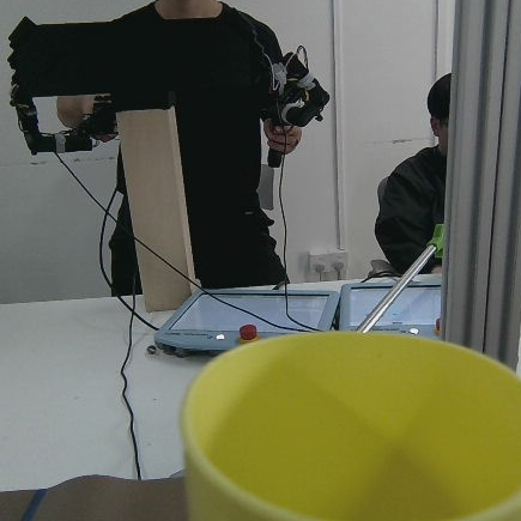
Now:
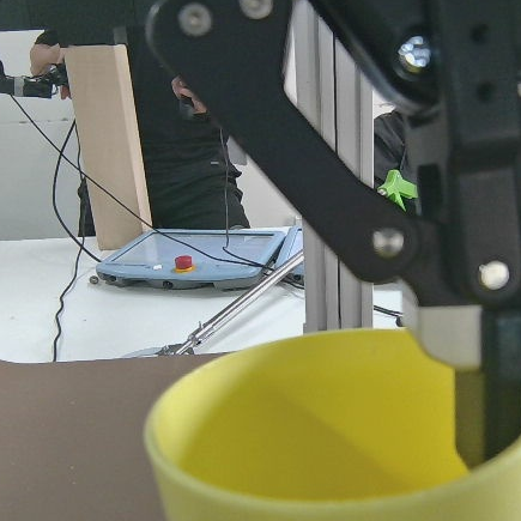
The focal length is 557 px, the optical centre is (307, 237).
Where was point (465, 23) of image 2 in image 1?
out of view
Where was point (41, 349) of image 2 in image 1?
[118, 436]
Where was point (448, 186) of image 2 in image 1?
out of view
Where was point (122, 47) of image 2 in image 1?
[173, 109]
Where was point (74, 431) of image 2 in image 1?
out of view
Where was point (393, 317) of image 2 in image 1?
hidden
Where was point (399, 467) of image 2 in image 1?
out of view
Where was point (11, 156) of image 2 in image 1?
[21, 196]
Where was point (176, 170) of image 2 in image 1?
[212, 223]
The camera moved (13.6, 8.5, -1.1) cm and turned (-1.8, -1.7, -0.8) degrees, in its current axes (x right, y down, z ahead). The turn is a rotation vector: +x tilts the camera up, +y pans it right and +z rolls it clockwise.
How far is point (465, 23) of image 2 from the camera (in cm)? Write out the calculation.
In image 1: out of view, so can't triangulate
Depth by eye ~ 10.1 cm
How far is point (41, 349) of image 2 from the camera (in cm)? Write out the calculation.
In image 1: (118, 436)
Lens distortion: small
Without the rotation = (118, 436) rotated by (1.8, 1.7, 0.8) degrees = (136, 412)
Shift in x = 136 - 41 = 95 px
Pixels from centre = 136 - 307 = -171 px
Depth = (focal length * move right - pixels from centre * move ahead) / shift = (557 * 13.6 - (-171) * (-1.1)) / 95 = (7575.2 - 188.1) / 95 = 7387.1 / 95 = 77.8 cm
